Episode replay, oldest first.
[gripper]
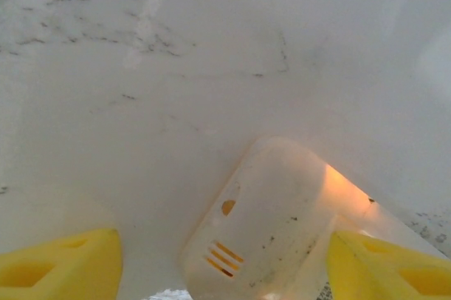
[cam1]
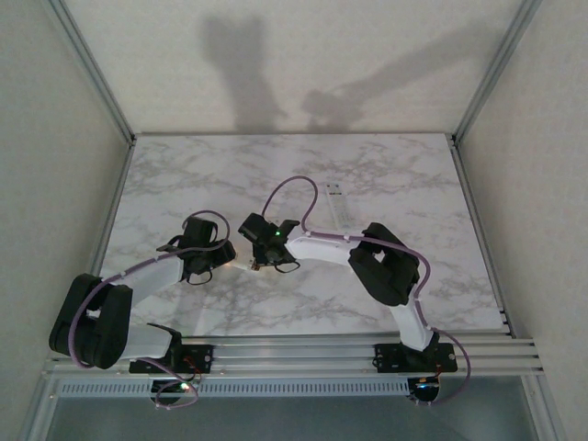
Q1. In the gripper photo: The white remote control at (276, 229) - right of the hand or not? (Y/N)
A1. Y

